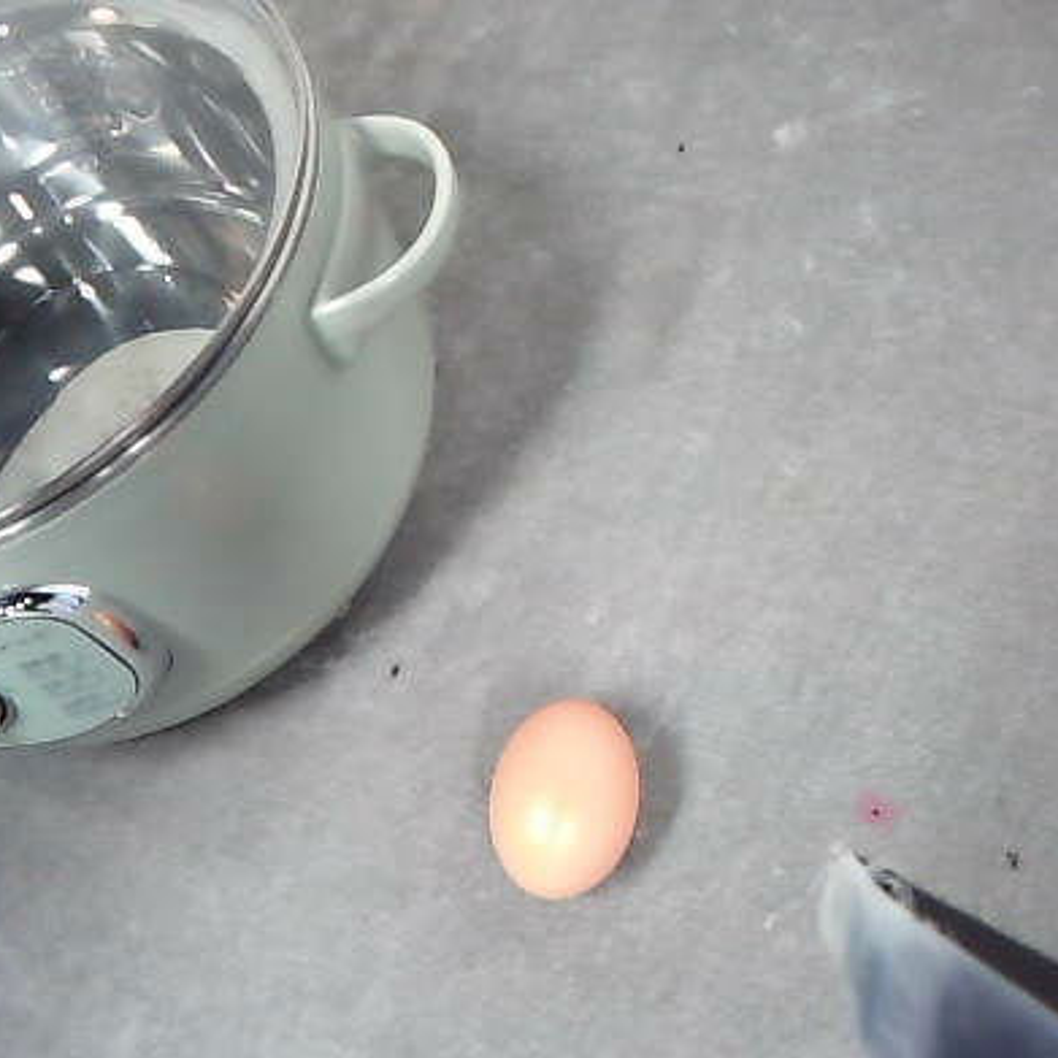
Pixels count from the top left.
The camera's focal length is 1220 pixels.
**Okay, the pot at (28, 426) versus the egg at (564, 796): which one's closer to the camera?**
The egg is the nearer one.

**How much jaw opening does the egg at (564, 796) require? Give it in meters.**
I'd put it at 0.041 meters.

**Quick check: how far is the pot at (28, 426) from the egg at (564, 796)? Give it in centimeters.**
The distance is about 26.3 centimeters.

